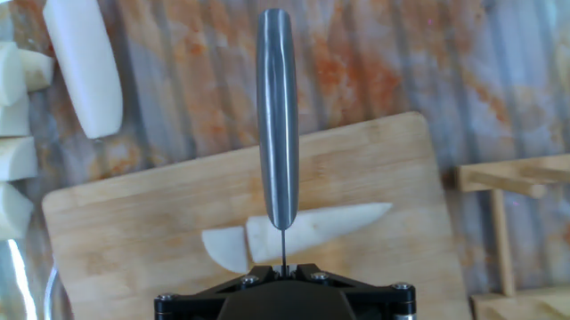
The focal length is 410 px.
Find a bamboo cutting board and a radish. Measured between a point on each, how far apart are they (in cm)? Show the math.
Bamboo cutting board: at (127, 220), depth ≈ 35.4 cm
Radish: at (224, 240), depth ≈ 33.7 cm
Gap across the image ≈ 8.6 cm
Depth gap = 35.4 - 33.7 = 1.7 cm
Straight-line distance = √(gap across the image² + depth gap²) = √(8.6² + 1.7²) = 8.8 cm
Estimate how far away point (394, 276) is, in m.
0.335
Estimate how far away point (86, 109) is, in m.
0.353
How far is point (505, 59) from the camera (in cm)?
35.7
